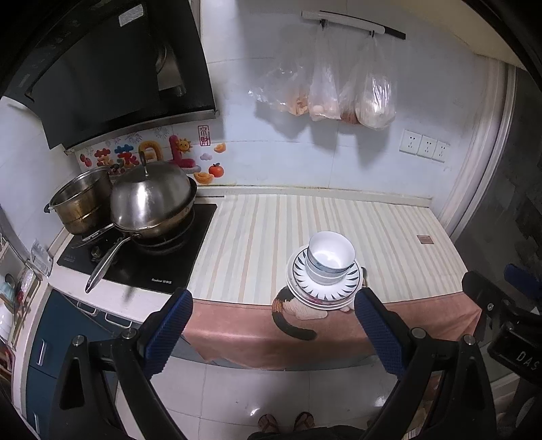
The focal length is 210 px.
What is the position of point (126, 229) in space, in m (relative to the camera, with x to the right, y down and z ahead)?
(-0.419, -0.003, 0.496)

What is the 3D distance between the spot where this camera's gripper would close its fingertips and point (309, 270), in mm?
386

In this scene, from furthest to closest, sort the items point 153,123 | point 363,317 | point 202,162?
point 202,162, point 153,123, point 363,317

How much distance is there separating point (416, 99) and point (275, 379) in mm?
1524

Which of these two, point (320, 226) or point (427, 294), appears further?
point (320, 226)

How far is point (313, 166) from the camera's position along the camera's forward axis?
0.775m

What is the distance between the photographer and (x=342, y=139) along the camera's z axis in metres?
0.685

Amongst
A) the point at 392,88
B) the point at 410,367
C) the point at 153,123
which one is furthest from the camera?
the point at 153,123

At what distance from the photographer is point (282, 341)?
0.443 metres

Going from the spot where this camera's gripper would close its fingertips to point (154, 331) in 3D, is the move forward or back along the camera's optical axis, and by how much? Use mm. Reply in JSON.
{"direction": "back", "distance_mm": 57}

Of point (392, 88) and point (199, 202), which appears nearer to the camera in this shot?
point (392, 88)

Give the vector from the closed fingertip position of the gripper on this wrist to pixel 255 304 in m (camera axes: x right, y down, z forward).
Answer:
(-0.042, 0.157, 0.382)

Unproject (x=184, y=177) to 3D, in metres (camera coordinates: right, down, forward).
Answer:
(-0.284, -0.170, 0.623)

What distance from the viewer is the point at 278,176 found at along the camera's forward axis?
0.816 meters

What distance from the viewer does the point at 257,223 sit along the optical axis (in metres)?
0.740

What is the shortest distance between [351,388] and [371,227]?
3.200ft

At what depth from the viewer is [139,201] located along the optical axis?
49.7 centimetres

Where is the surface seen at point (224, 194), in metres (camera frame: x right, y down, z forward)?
(-0.199, -0.151, 0.866)

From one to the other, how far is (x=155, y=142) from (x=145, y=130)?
0.235 feet

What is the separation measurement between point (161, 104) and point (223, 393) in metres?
1.408

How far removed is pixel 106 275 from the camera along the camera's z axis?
1.779 feet

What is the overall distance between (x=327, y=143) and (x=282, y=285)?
52.2 centimetres

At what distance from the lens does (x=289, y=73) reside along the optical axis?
46.8 centimetres

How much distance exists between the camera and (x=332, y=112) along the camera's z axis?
51.2 centimetres

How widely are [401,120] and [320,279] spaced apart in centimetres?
65.4

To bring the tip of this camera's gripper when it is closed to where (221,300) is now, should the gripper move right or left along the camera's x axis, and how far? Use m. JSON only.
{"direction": "left", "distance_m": 0.132}

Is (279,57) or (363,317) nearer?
(363,317)
